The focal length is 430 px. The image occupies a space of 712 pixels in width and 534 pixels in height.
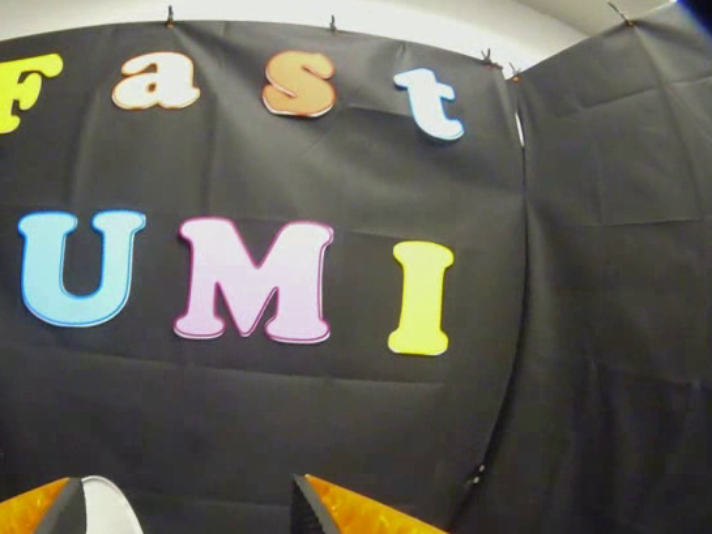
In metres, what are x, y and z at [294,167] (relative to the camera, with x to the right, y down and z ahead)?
(-0.139, -0.284, 1.043)

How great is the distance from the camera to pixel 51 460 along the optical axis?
0.739 metres

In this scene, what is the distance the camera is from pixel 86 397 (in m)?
0.798

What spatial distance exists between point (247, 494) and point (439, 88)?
1394 mm

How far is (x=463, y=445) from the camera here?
3.464 feet

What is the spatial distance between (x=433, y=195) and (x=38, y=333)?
3.537ft

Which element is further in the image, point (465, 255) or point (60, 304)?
point (465, 255)

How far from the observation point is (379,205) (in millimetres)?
1082

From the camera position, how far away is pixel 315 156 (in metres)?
1.065

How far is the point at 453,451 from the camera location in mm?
1045

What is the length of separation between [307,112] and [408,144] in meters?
0.284

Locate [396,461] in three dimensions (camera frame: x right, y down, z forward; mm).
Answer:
(139, 545, 989)

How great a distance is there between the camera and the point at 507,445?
1062mm

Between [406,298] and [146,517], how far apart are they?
0.903 meters

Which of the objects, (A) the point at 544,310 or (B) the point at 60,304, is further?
(A) the point at 544,310

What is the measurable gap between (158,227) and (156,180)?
0.142 m

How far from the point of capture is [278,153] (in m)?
1.040

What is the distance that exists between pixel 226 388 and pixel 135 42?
117.5 cm

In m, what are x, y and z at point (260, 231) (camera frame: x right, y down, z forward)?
(-0.220, -0.096, 0.987)

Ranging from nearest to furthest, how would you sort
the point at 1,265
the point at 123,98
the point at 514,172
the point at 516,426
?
the point at 1,265 < the point at 123,98 < the point at 516,426 < the point at 514,172

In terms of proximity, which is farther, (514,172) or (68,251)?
(514,172)

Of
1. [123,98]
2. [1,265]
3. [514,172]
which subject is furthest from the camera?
[514,172]

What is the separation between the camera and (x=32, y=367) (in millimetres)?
765
